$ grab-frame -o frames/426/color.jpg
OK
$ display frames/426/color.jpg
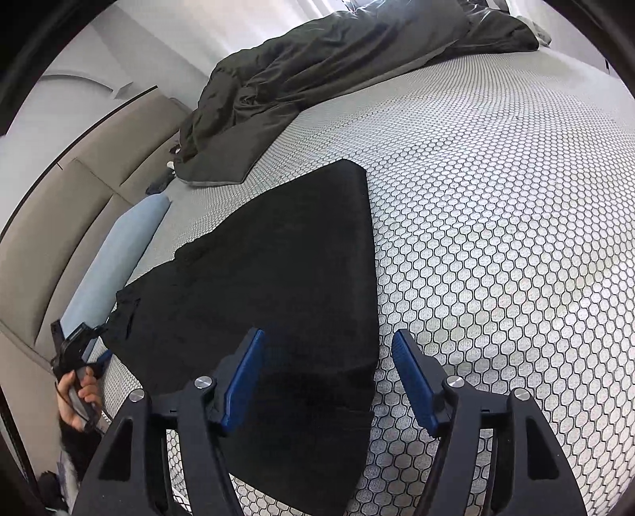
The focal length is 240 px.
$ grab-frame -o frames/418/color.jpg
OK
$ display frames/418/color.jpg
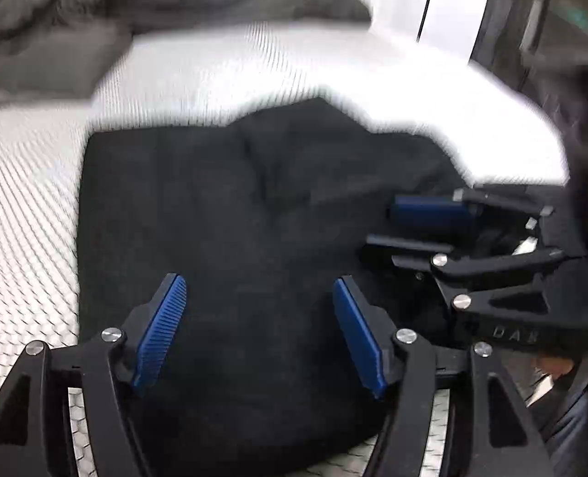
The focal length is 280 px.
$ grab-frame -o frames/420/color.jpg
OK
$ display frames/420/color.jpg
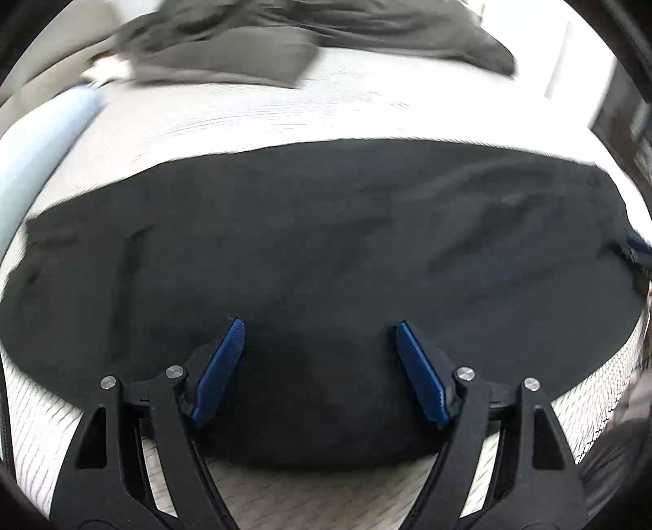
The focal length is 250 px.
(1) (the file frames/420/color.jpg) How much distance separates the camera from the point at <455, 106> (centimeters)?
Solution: 32.0cm.
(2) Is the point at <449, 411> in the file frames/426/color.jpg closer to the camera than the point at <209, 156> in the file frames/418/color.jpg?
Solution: Yes.
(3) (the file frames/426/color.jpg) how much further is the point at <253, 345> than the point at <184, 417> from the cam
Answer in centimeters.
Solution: 4.7cm.
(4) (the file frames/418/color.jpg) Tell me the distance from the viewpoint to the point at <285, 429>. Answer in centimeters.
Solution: 11.6cm.
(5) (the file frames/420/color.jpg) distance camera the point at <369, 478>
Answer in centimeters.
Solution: 8.4cm.
